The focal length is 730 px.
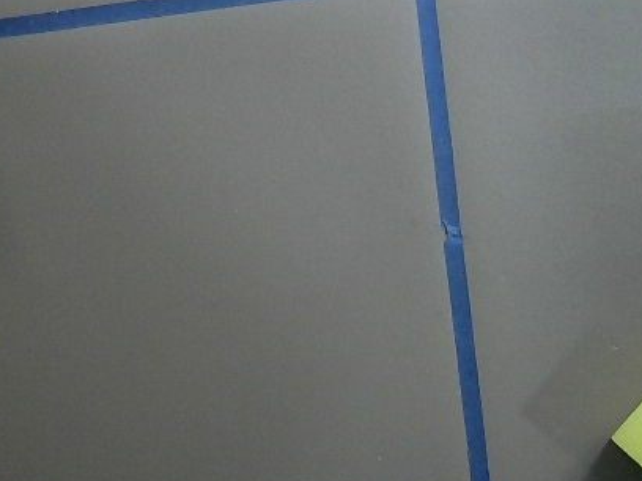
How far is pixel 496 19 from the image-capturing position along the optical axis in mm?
376

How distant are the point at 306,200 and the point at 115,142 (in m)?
0.105

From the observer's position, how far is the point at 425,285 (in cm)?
38.3

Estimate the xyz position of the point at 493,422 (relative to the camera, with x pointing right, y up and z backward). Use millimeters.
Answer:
(91, -96, -383)

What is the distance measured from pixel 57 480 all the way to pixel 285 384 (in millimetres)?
135

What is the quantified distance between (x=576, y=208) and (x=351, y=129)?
0.406 ft

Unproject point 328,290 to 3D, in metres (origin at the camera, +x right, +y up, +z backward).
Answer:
(0.004, -0.026, -0.386)

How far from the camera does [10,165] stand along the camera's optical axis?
393 mm

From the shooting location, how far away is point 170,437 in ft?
1.288

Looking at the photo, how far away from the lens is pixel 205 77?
386 mm

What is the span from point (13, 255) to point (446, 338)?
0.768 feet

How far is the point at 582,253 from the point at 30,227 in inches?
11.46

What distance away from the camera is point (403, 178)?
1.252ft

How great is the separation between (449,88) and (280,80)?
0.287ft

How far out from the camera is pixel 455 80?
1.242 feet

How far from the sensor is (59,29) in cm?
38.9

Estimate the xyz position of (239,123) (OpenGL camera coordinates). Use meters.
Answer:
(-0.042, 0.061, -0.385)

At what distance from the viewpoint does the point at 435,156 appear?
1.248 ft
